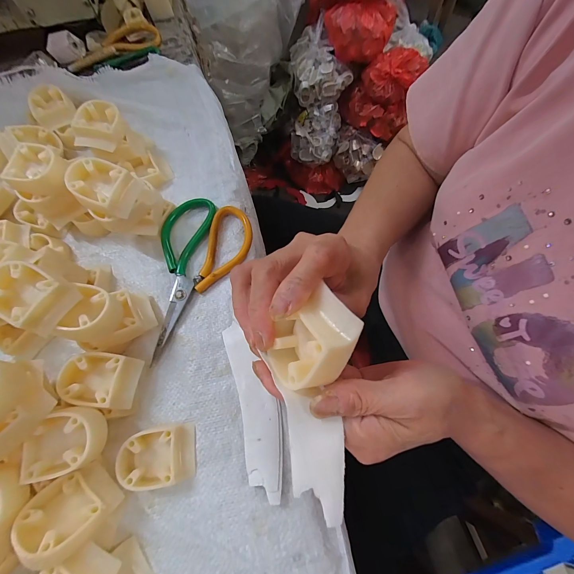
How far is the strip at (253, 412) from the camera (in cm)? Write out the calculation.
Opposite edges: (237, 324), (270, 504)
Actual size ≈ 17.4 cm
Size in pixels = sqrt((270 - 237)^2 + (504 - 324)^2) = 183 px
Focal length ≈ 280 px
Depth = focal length * actual size / size in pixels = 280 * 17.4 / 183 = 26.6 cm
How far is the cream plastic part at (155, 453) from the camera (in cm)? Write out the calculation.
Opposite edges: (116, 457), (195, 457)
Actual size ≈ 7.0 cm
Size in pixels = 195 - 116 = 79 px
Depth = focal length * actual size / size in pixels = 280 * 7.0 / 79 = 24.8 cm
